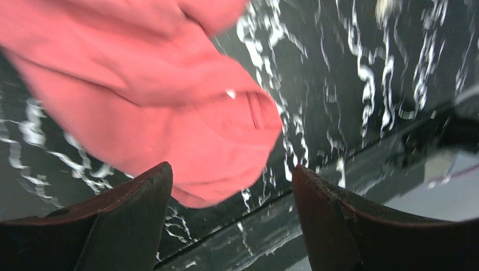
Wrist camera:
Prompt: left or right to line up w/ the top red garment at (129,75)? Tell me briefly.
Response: My answer: left.

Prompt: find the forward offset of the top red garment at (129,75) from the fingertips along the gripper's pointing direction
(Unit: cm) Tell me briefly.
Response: About 7.9 cm along the axis.

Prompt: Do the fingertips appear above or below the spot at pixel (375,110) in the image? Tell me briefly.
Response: The fingertips appear below the spot at pixel (375,110) in the image.

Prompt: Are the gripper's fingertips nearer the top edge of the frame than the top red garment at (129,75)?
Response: No.

